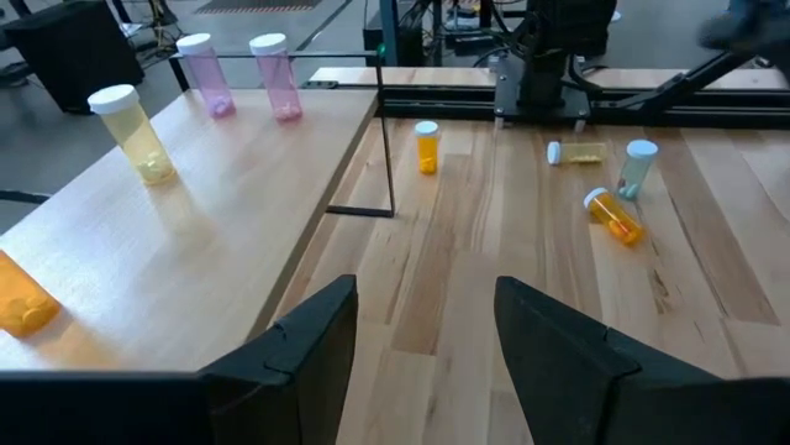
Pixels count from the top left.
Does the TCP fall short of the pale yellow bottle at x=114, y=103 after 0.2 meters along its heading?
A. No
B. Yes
A

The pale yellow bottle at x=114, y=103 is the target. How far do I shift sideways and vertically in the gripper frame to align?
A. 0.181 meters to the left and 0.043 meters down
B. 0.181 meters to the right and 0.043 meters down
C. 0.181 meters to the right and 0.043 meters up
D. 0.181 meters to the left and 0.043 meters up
D

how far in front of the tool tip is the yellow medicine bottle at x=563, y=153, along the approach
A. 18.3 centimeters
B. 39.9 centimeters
B

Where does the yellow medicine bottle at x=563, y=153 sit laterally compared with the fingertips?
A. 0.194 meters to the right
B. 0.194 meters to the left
A

